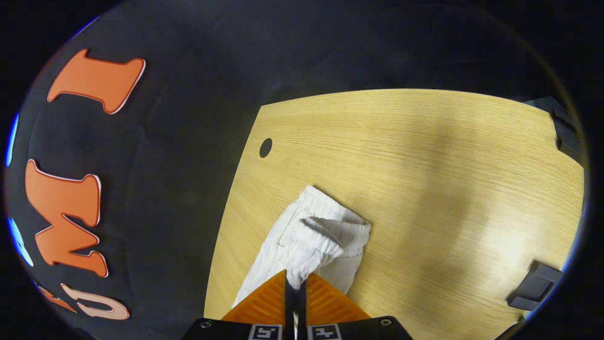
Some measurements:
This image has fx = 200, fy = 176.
Depth to the light wooden counter at pixel x=437, y=177, please. Use a full sentence.
The camera is 7.4 in from the light wooden counter at pixel x=437, y=177.
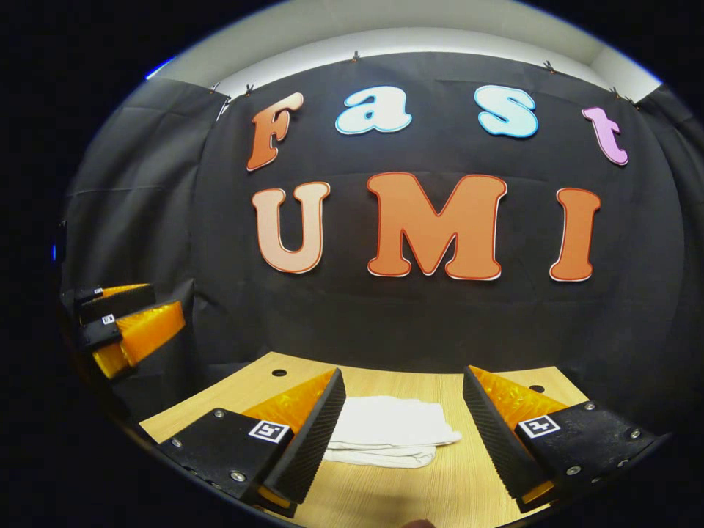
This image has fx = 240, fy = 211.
Depth to the white trousers at pixel x=390, y=442, please. Use a full sentence.
The camera is 14.1 in from the white trousers at pixel x=390, y=442.
